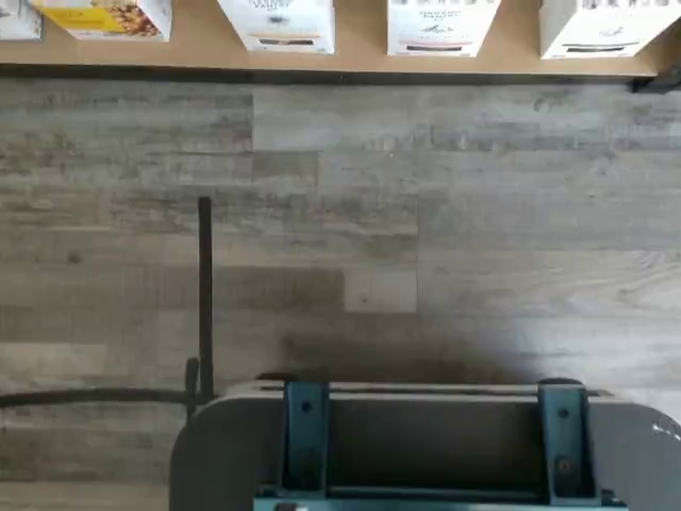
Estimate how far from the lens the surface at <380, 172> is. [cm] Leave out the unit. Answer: 94.4
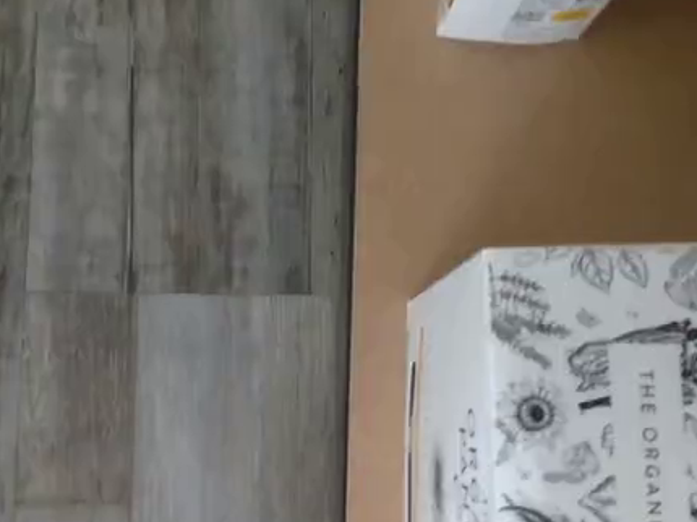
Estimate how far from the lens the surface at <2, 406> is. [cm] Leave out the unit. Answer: 45.0
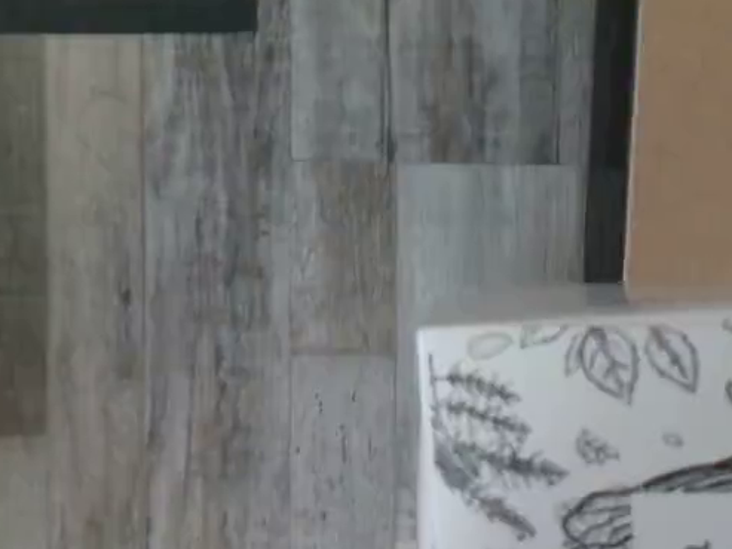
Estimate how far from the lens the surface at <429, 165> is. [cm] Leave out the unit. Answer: 44.7
